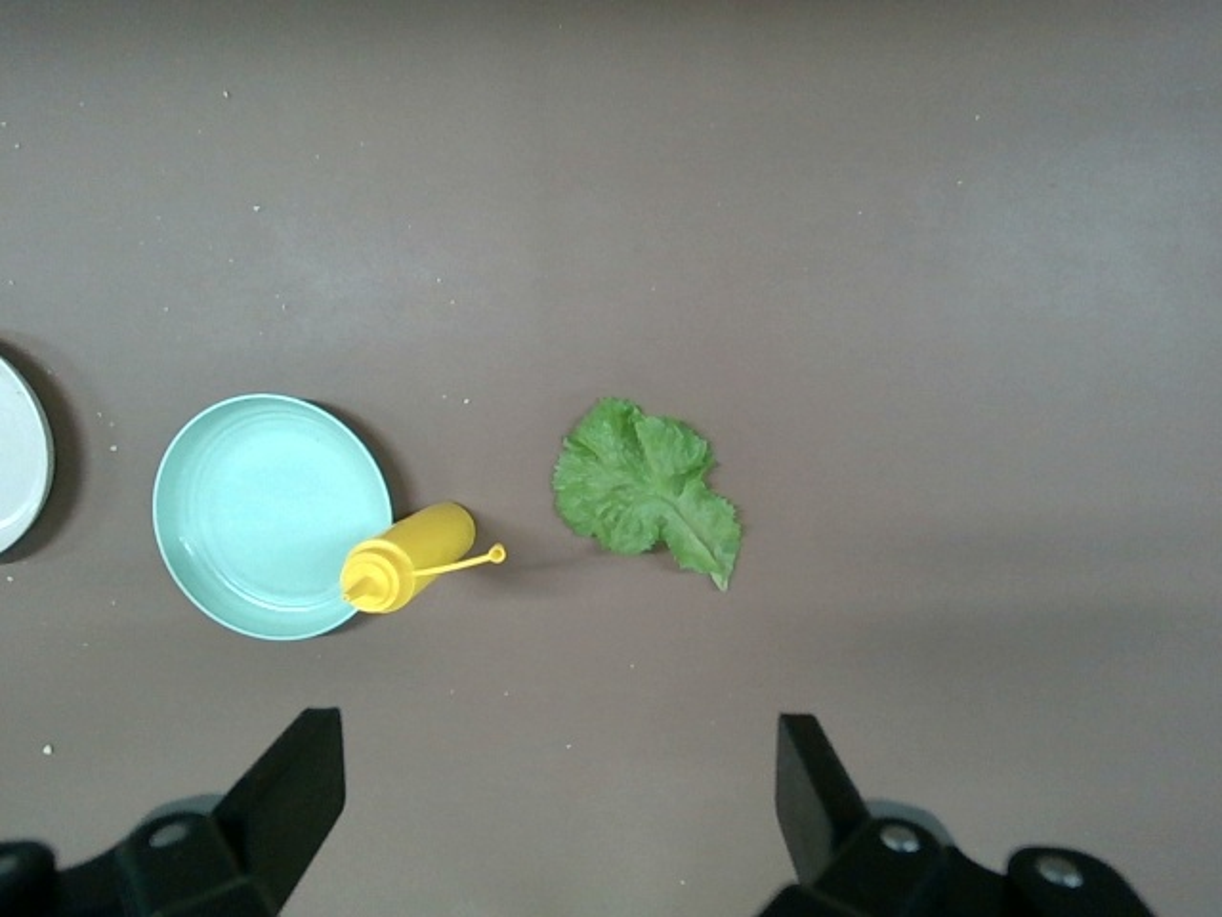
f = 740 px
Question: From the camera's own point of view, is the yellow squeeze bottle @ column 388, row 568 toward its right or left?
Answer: left

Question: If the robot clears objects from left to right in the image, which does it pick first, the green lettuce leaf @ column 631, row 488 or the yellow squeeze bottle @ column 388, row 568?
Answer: the yellow squeeze bottle

